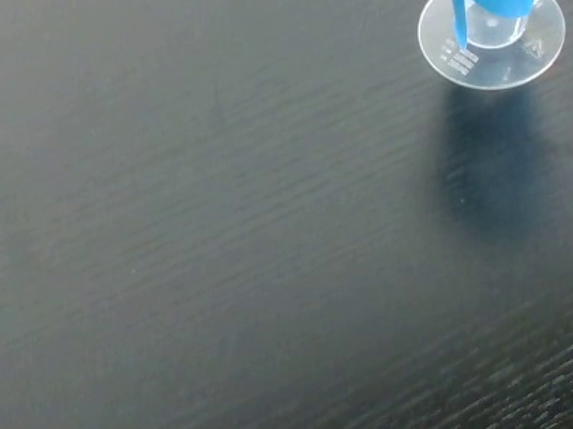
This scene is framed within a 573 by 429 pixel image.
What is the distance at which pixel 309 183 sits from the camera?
0.30 m

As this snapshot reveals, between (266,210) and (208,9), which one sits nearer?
(266,210)

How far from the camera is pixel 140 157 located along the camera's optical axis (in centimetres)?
31.3

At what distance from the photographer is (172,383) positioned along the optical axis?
10.67 inches

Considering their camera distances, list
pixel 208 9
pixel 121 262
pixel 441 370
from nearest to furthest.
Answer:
1. pixel 441 370
2. pixel 121 262
3. pixel 208 9

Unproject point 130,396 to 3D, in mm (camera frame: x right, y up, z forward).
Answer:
(-47, -54, 271)

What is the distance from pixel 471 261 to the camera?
274mm

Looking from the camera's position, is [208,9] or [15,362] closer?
[15,362]

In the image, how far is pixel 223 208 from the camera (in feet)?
0.98

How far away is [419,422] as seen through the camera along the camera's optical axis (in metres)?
0.25

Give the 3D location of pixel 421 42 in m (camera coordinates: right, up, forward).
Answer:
(0.049, 0.062, 0.317)

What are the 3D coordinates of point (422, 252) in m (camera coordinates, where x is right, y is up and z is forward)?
(0.043, -0.012, 0.278)

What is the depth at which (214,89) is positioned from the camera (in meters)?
0.32

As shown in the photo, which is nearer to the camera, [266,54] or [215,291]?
[215,291]

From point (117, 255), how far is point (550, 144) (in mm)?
148

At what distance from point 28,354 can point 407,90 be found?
15.3cm

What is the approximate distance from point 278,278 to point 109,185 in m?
0.07

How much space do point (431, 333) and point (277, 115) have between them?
0.10 m

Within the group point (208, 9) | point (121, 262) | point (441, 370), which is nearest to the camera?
point (441, 370)

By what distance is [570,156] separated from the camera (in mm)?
286

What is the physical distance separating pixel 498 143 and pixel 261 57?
3.69 inches

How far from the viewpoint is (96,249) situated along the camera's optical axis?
0.977 feet

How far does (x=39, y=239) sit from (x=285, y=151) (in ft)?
0.29
